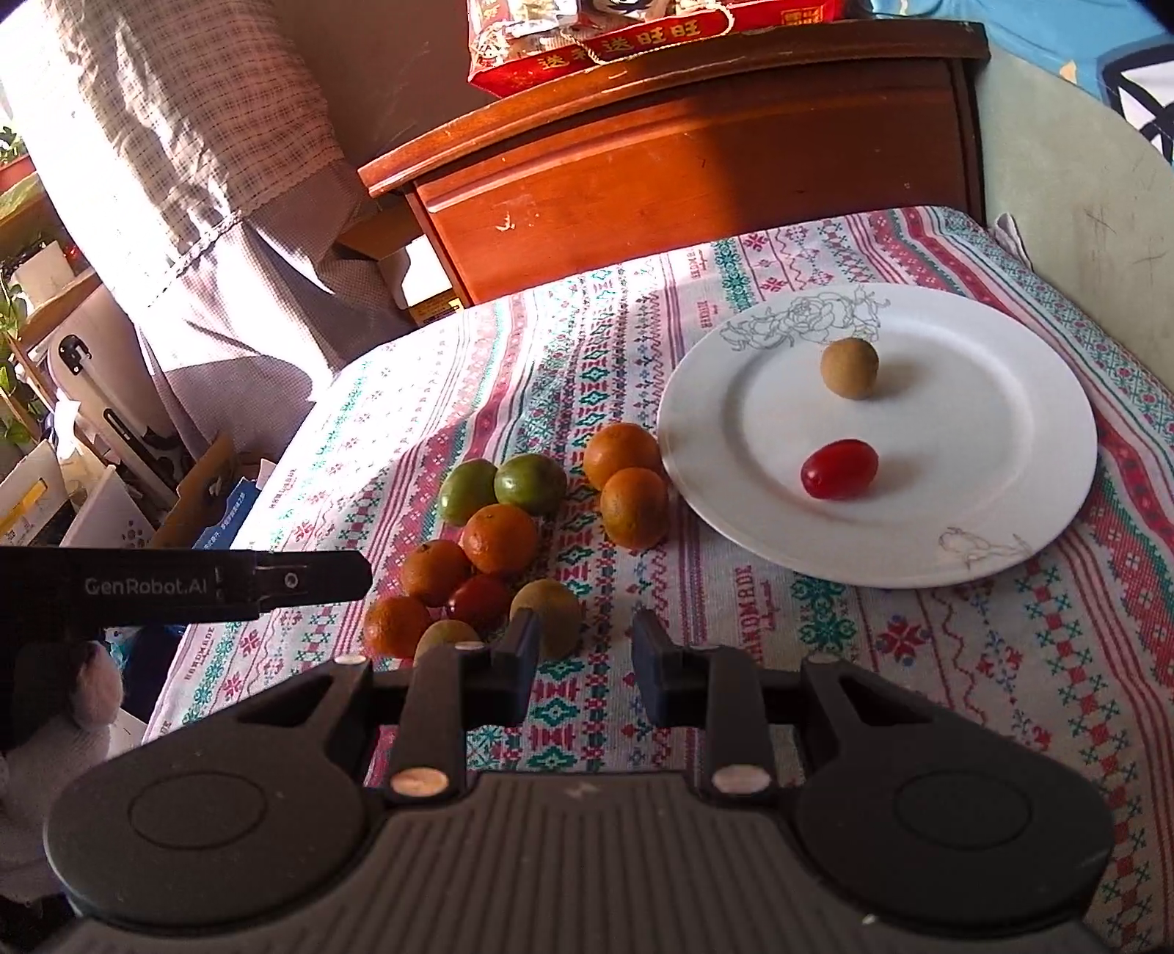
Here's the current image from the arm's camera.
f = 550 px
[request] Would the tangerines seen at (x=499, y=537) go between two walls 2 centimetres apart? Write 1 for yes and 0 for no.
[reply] 0
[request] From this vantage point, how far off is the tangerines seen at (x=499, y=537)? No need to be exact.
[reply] ~22 centimetres
